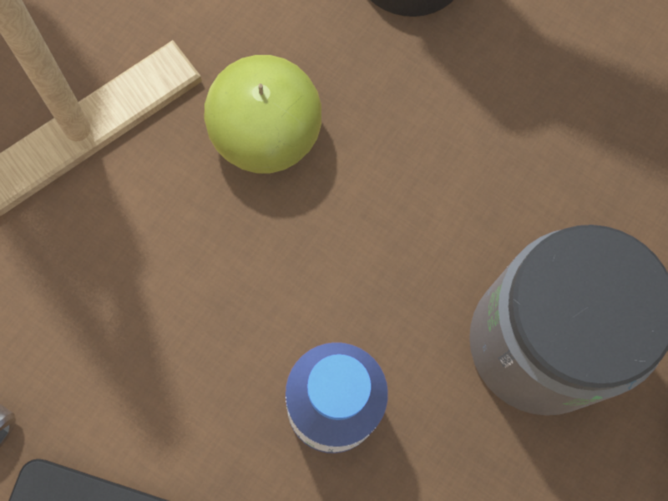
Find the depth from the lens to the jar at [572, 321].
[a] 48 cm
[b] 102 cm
[a]

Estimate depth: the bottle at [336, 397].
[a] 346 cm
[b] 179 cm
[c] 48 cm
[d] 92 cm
[c]

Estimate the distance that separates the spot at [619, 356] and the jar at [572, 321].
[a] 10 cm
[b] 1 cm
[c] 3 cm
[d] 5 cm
[c]

